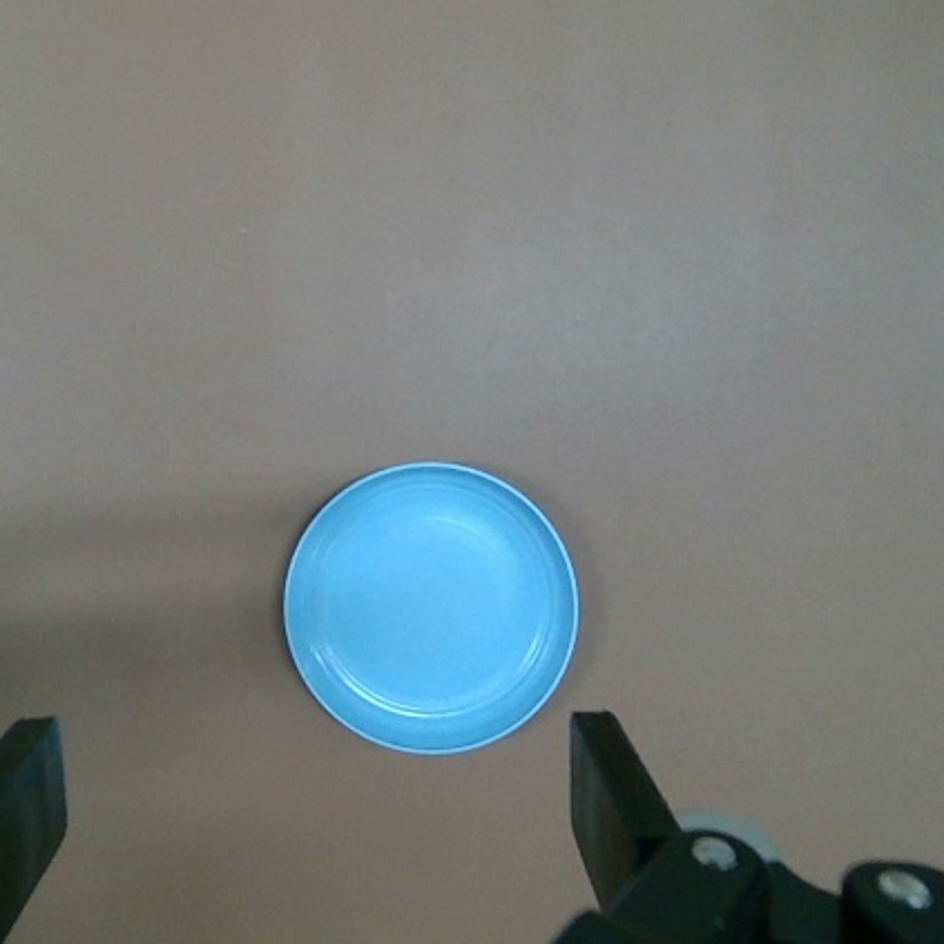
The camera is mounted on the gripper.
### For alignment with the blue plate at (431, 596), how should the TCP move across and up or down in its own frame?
Right 2.1 inches / down 4.6 inches

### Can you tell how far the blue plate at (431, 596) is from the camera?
23.4 inches

